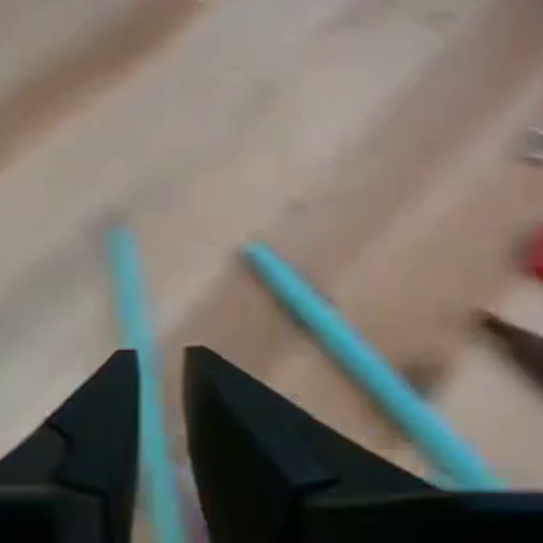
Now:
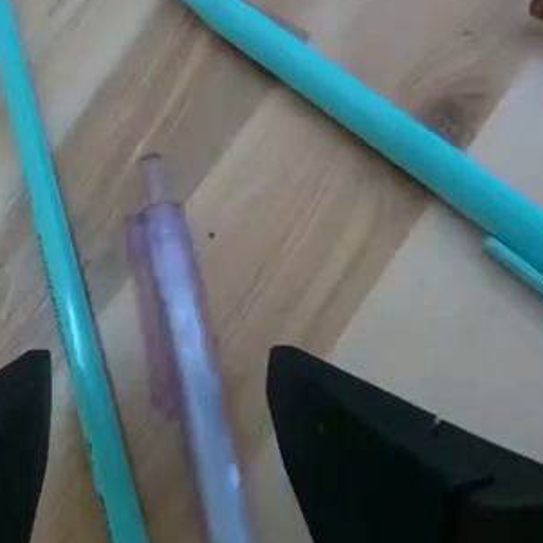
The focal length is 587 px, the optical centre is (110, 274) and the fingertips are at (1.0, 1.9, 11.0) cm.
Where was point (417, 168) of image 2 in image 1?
[389, 404]
